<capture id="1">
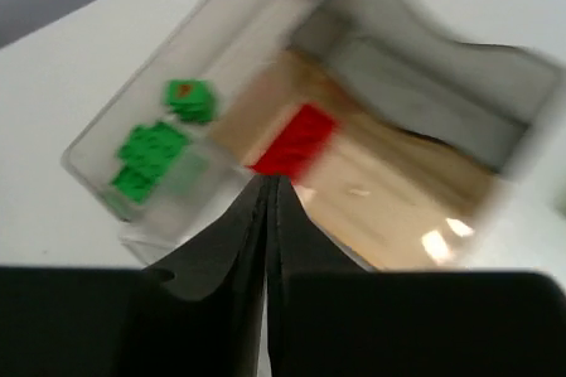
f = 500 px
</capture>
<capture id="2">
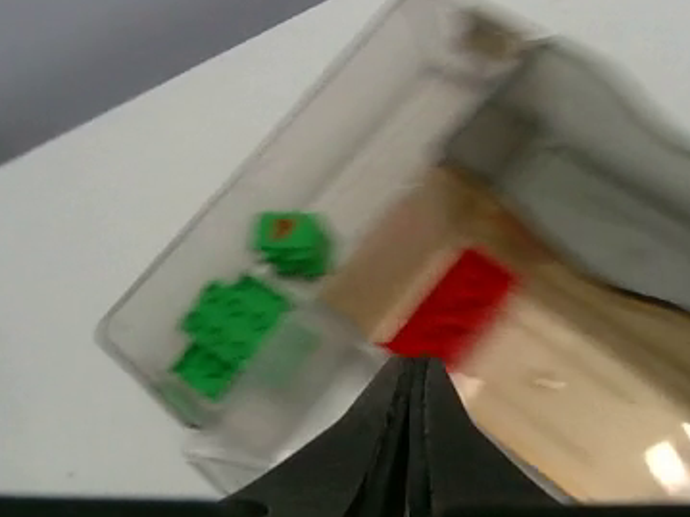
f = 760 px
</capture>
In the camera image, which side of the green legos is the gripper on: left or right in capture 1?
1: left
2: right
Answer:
2
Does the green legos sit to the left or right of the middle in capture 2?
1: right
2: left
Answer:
2
